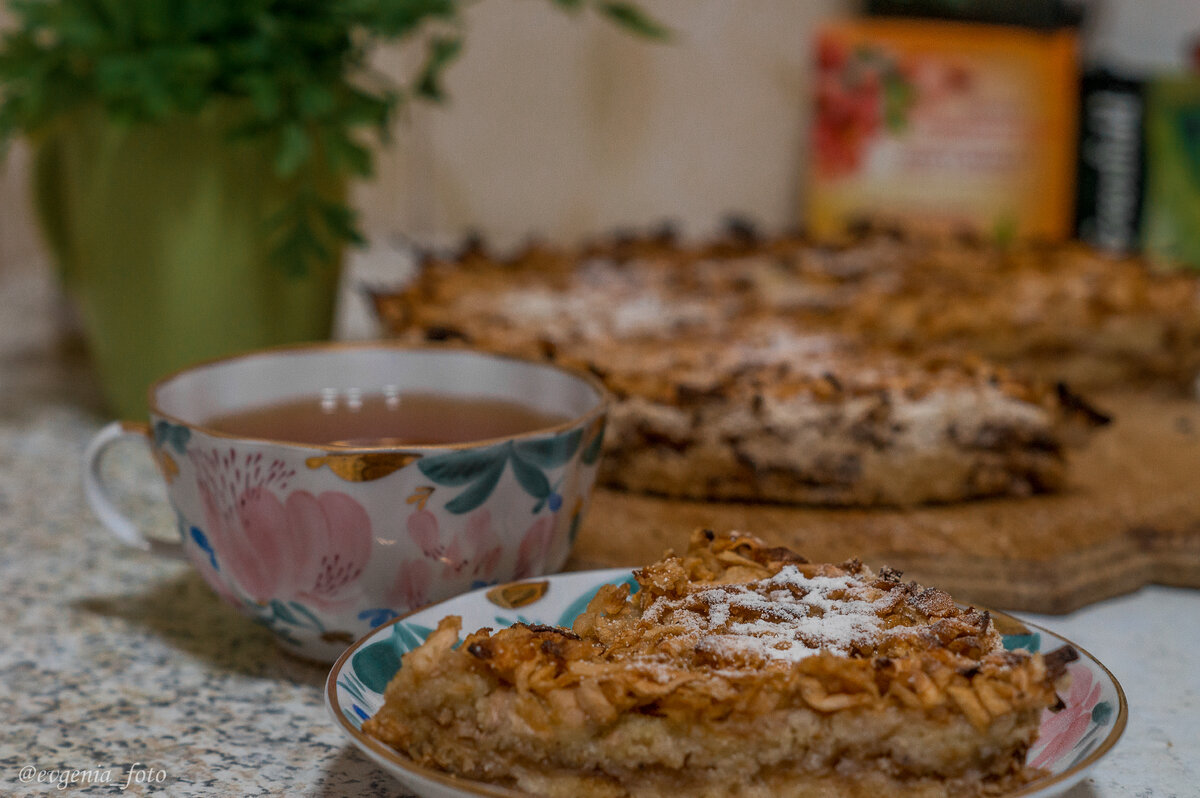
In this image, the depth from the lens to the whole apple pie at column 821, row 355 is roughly 550 mm.
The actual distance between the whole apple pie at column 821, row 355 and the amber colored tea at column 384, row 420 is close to 167 mm.
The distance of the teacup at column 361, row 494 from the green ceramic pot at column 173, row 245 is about 185 mm.
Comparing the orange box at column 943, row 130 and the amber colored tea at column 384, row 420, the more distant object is the orange box.
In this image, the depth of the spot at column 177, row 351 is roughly 549 mm.
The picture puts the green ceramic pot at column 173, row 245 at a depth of 541 mm.
